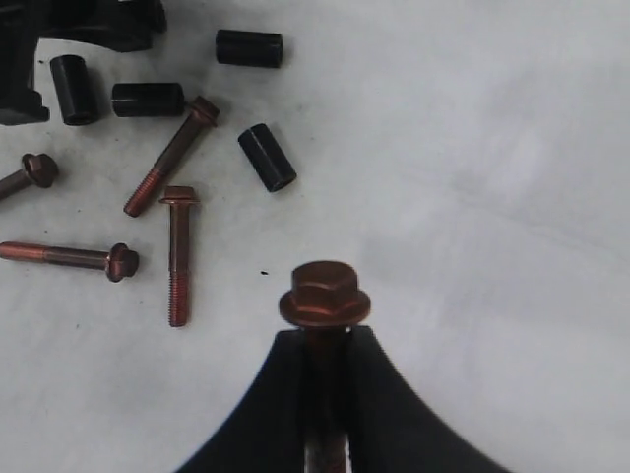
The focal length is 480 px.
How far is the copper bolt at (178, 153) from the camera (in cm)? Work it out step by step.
Real size ≈ 7.2 cm
Endpoints: (138, 215), (211, 103)
Apparent size = √((211 − 138)² + (215 − 103)²) = 134 px
Distance from the camera = focal length × real size ÷ apparent size = 480 × 7.2 ÷ 134 = 25.8 cm
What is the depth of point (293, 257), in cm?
26.4
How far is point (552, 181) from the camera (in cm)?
26.2
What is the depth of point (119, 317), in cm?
26.4
